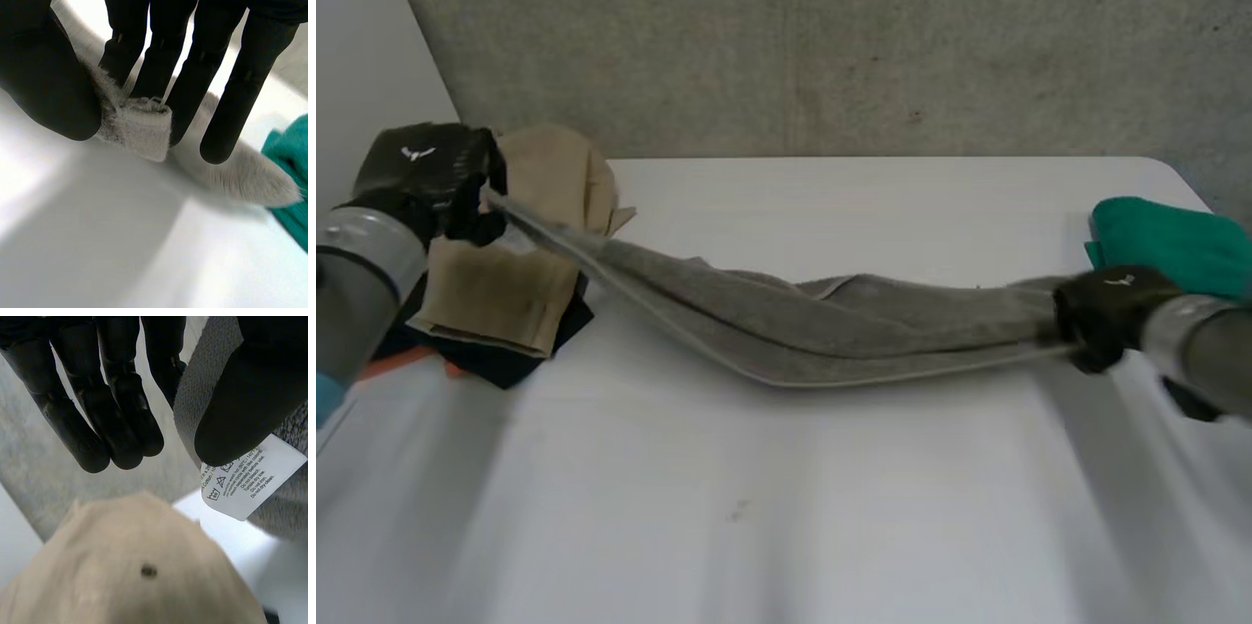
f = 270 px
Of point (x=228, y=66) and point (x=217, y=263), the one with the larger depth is point (x=228, y=66).
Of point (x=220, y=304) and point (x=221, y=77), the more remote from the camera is point (x=221, y=77).
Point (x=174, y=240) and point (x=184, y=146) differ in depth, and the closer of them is point (x=174, y=240).
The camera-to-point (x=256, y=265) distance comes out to 20.1 centimeters.
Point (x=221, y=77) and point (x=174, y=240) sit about 32.4 centimeters from each other.
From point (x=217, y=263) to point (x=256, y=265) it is 3.6 centimeters.
